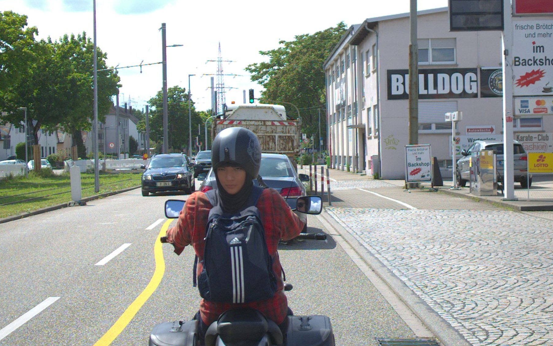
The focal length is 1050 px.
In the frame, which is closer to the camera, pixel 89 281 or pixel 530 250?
pixel 89 281

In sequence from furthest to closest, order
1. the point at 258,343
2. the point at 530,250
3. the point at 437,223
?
1. the point at 437,223
2. the point at 530,250
3. the point at 258,343

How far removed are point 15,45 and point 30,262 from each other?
48.8 m

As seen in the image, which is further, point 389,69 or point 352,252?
point 389,69

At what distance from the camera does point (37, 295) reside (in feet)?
37.5

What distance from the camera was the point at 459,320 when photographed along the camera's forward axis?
9.47 meters

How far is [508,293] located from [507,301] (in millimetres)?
517

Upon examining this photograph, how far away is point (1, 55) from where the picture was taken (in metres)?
57.8

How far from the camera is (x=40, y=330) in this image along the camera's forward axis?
9084 millimetres

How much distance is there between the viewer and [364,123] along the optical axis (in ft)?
208

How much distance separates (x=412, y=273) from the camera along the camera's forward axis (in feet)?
42.6

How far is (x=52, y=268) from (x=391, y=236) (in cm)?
664

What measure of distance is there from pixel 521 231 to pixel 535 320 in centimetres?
888

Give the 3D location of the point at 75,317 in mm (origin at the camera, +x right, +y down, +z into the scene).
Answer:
(-1877, 1337, 9836)

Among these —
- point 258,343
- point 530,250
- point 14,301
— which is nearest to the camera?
point 258,343

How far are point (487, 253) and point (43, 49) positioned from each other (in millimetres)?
47814

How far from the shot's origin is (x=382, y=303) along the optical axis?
10743 millimetres

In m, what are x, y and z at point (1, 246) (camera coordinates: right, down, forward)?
(-4.60, 1.22, 17.61)

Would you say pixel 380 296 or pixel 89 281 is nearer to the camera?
pixel 380 296

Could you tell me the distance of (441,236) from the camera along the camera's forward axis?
58.1 feet

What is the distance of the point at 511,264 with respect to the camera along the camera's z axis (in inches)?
531

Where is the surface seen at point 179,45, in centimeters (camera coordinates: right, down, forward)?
(-646, -843, 6999)

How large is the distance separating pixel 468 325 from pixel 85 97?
68004mm
